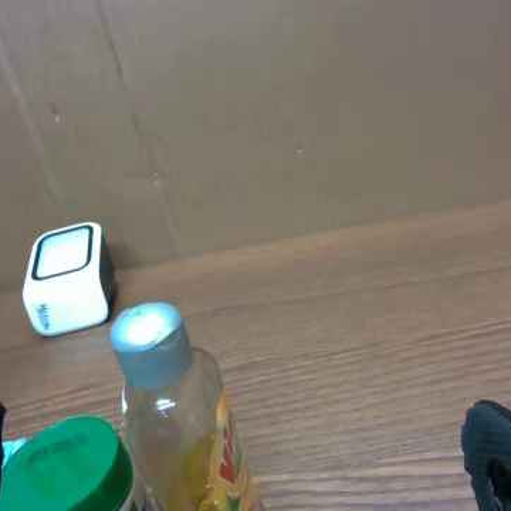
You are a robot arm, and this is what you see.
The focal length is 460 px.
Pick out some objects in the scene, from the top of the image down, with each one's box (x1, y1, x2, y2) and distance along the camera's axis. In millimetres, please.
1. white square device: [23, 223, 115, 336]; 518 mm
2. clear plastic bottle: [111, 302, 263, 511]; 193 mm

